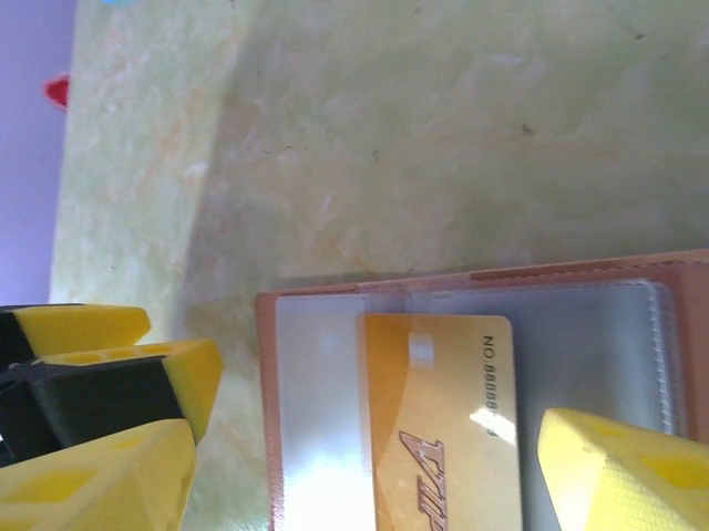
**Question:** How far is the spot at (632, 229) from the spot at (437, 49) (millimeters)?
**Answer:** 80

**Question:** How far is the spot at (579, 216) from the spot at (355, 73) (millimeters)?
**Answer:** 98

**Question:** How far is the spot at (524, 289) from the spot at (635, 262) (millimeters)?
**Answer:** 25

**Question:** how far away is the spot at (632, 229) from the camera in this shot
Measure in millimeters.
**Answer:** 98

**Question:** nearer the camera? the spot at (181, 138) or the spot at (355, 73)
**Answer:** spot at (355, 73)

